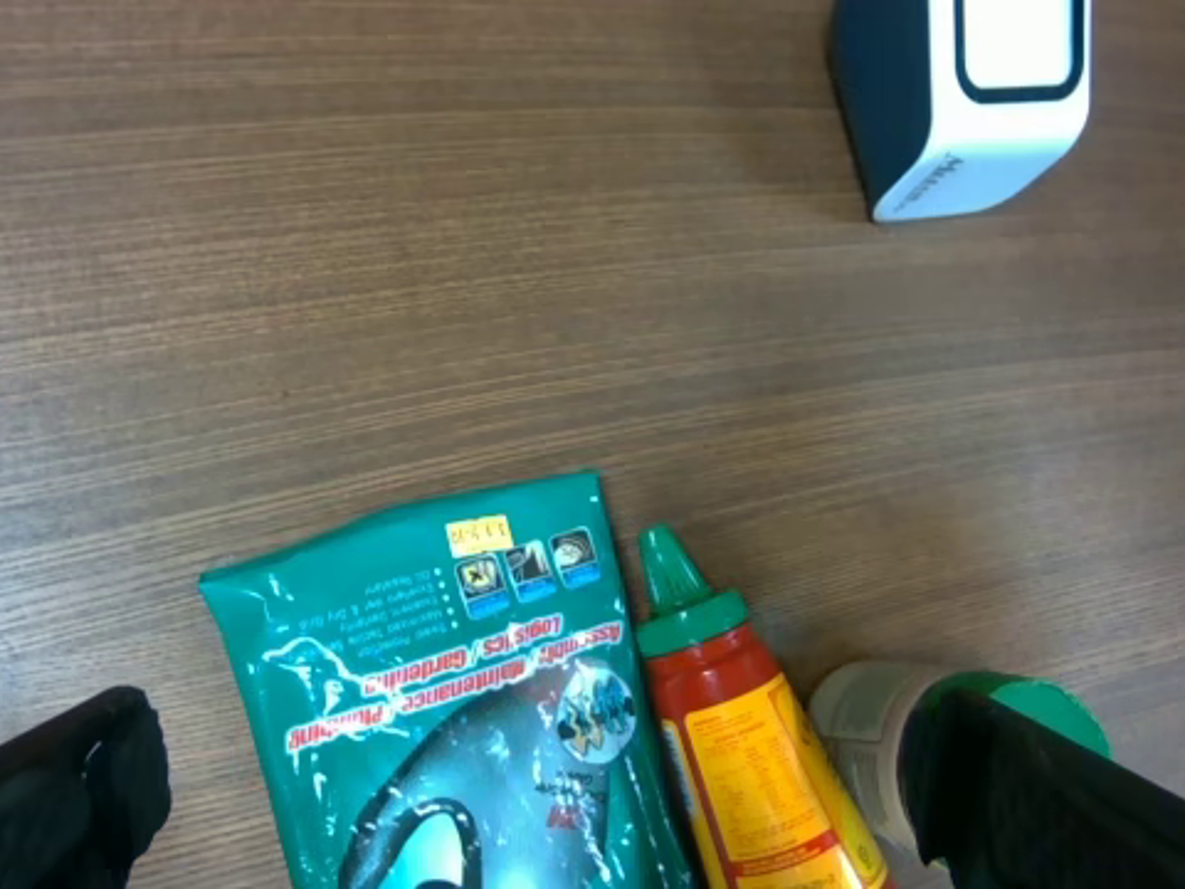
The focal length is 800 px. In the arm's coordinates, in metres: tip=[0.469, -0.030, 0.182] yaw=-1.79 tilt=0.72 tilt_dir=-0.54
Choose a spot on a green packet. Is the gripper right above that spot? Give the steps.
Green packet: at (428, 630)
Where the gripper would land: (400, 660)
Gap right in the image ≈ 0.008 m
Gap up in the image ≈ 0.009 m
Image right, in the arm's axes = (cos(yaw), sin(yaw)) = (cos(-1.79), sin(-1.79)) = (-0.217, -0.976)
Image up, in the arm's axes = (-sin(yaw), cos(yaw)) = (0.976, -0.217)
Move = gap right × image right + gap up × image up = 0.008 × (-0.217, -0.976) + 0.009 × (0.976, -0.217) = (0.007, -0.010) m
Target = tip + move = (0.469, -0.030) + (0.007, -0.010) = (0.476, -0.040) m
Distance to move = √(0.007² + (-0.010)²) = 0.012 m
Lined up (within 0.02 m)? 0.012 < 0.02, so yes
